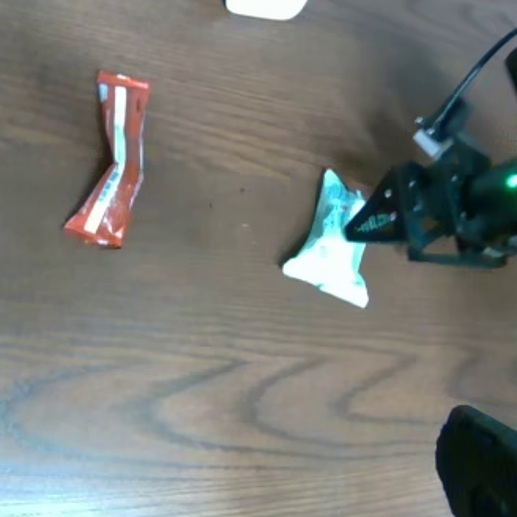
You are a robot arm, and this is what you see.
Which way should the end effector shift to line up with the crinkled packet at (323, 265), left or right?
right

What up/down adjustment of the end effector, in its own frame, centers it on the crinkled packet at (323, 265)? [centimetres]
down by 15.9 centimetres

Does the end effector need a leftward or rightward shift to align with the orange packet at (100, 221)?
left

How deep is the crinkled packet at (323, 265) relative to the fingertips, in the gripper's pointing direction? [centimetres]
approximately 37.2 centimetres

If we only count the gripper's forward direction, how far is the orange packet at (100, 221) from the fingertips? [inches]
approximately 12.9 inches

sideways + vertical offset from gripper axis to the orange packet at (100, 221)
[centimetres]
left by 7.9 centimetres and down by 9.4 centimetres

